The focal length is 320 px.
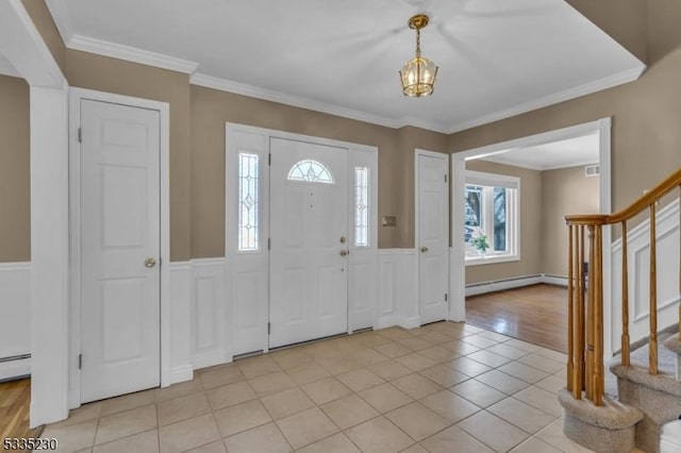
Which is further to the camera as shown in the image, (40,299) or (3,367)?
(3,367)

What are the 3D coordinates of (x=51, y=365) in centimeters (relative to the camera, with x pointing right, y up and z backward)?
(-185, -89, -207)

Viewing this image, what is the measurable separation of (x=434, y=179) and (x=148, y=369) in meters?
3.73

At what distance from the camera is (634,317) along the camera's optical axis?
2.70m

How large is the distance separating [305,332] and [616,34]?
3.69 metres

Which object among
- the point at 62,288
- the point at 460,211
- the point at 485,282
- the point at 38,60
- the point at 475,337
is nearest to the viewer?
the point at 38,60

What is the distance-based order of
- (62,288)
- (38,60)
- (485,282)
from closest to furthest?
(38,60), (62,288), (485,282)

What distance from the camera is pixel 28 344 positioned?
8.96 ft

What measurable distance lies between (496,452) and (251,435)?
1.44m

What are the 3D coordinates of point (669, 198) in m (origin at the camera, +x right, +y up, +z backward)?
(2.64, 0.23, -2.60)

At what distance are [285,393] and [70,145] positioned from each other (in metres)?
2.36

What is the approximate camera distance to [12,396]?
7.97 feet

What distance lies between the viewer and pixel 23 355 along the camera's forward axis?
8.91ft

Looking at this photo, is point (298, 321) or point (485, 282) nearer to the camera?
point (298, 321)

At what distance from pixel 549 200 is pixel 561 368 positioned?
511cm

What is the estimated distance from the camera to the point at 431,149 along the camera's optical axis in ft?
14.2

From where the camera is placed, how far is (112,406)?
7.52 feet

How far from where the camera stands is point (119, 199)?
2430mm

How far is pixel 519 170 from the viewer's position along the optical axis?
669 centimetres

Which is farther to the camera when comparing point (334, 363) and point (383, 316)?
point (383, 316)

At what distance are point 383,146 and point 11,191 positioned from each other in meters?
3.64

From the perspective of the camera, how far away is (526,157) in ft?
20.4

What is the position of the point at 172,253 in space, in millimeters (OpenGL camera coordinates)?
(-1359, -220, -2631)
